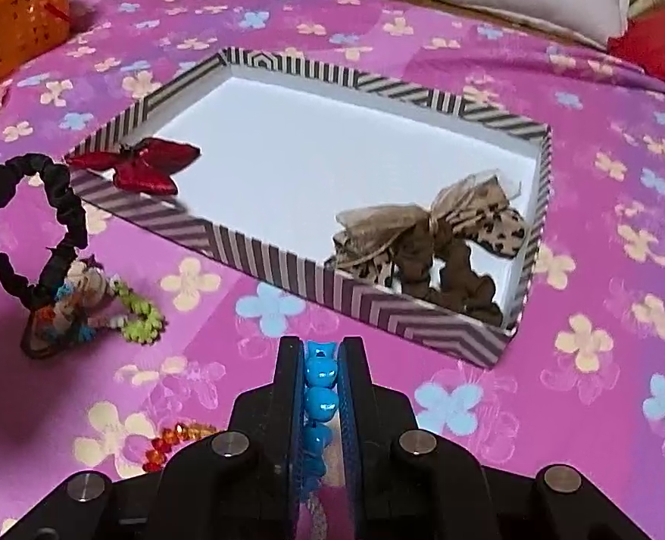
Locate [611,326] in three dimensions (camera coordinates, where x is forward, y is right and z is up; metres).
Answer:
(0.264, 0.182, -0.039)

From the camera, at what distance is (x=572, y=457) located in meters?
0.208

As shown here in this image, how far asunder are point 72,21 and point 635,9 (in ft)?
3.619

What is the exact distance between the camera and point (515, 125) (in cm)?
36.3

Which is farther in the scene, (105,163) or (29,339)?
(105,163)

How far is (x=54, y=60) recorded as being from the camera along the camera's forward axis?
1.716 feet

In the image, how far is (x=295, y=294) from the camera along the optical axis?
10.76 inches

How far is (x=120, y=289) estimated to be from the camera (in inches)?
10.35

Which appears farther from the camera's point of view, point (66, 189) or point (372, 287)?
point (372, 287)

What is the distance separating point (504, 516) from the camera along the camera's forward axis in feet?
0.215

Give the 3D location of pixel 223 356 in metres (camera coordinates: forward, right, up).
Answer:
(0.246, -0.059, -0.047)

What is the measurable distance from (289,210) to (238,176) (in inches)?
2.20

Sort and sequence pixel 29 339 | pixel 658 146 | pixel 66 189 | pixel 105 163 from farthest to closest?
pixel 658 146 > pixel 105 163 > pixel 29 339 > pixel 66 189

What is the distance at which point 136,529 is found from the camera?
63 millimetres

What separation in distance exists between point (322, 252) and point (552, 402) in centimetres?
16.7

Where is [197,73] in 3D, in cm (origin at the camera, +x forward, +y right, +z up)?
(40.7, -12.9, 18.8)

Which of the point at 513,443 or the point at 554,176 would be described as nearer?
the point at 513,443

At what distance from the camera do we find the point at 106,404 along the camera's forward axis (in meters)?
0.220

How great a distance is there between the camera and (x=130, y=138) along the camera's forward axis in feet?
1.179

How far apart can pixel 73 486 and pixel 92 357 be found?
0.199m

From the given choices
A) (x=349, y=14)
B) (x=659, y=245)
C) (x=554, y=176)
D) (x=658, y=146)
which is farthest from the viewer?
(x=349, y=14)

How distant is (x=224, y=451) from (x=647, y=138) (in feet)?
1.799

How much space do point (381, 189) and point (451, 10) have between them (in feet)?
2.152
